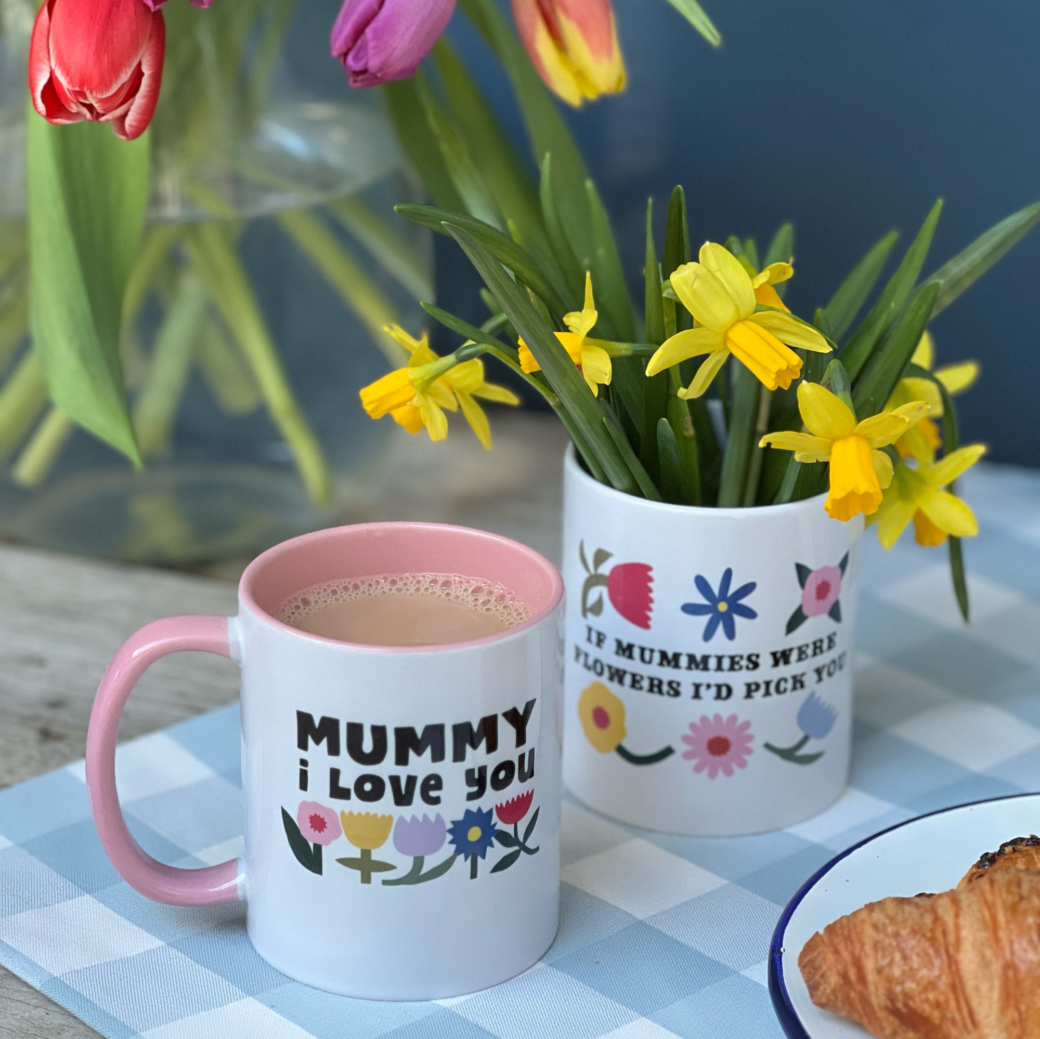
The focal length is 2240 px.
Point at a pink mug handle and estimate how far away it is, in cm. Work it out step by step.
Pixel: (105, 766)
Opposite edges: (144, 627), (155, 901)
Span in pixels = √((155 − 144)² + (901 − 627)²) = 274 px
Actual span ≈ 7.0 cm
Depth = focal length × actual span ÷ span in pixels = 2240 × 7.0 ÷ 274 = 57.2 cm
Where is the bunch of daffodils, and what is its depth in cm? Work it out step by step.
Pixel: (710, 359)
Opposite edges: (398, 209), (980, 448)
Span in pixels = √((980 − 398)² + (448 − 209)²) = 629 px
Actual span ≈ 17.4 cm
Depth = focal length × actual span ÷ span in pixels = 2240 × 17.4 ÷ 629 = 62.0 cm
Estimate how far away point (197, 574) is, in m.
0.849
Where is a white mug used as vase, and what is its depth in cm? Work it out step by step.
Pixel: (706, 660)
Opposite edges: (681, 507), (737, 834)
Span in pixels = √((737 − 681)² + (834 − 507)²) = 332 px
Actual span ≈ 9.4 cm
Depth = focal length × actual span ÷ span in pixels = 2240 × 9.4 ÷ 332 = 63.4 cm
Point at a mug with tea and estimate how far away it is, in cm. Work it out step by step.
Pixel: (377, 761)
Opposite edges: (373, 998), (381, 524)
Span in pixels = √((381 − 373)² + (998 − 524)²) = 474 px
Actual span ≈ 12.0 cm
Depth = focal length × actual span ÷ span in pixels = 2240 × 12.0 ÷ 474 = 56.7 cm
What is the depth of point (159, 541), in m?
0.849
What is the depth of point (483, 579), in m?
0.602
